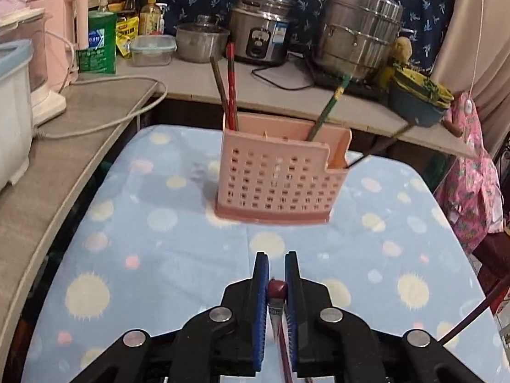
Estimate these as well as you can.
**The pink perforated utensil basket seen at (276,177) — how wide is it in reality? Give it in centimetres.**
17.9 cm

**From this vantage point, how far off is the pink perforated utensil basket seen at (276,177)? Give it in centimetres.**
38.1 cm

